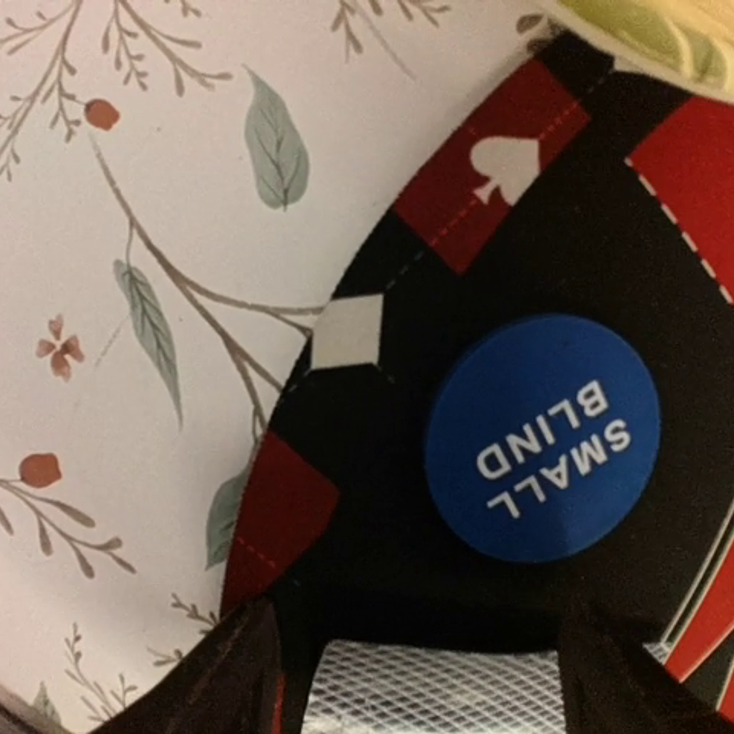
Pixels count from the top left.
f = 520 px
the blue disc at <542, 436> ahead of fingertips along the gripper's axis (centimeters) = 1.6
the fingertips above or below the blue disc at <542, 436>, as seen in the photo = below
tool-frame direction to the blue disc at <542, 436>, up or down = up
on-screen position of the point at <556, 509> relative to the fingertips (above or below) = above
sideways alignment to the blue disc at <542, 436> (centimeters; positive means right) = +2.2
